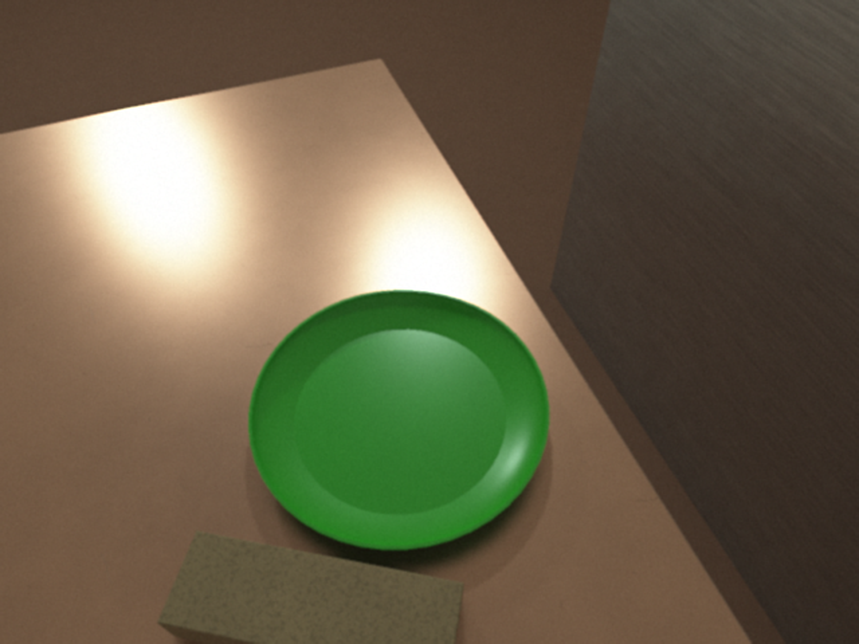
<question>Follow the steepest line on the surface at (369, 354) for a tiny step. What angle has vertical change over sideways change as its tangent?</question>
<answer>0 deg</answer>
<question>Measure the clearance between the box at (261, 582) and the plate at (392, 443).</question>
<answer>1.3 cm</answer>
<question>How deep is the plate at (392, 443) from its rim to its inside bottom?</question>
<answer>1.9 cm</answer>
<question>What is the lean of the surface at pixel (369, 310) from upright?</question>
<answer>58 deg</answer>
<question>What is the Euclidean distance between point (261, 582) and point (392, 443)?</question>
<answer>13.8 cm</answer>
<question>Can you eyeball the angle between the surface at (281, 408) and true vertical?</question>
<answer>65 deg</answer>
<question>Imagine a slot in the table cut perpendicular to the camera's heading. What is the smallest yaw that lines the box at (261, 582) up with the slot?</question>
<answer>11 deg</answer>
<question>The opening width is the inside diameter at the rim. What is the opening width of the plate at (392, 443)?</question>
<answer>22.4 cm</answer>
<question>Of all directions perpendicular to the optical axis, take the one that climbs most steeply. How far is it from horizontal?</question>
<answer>39 deg</answer>
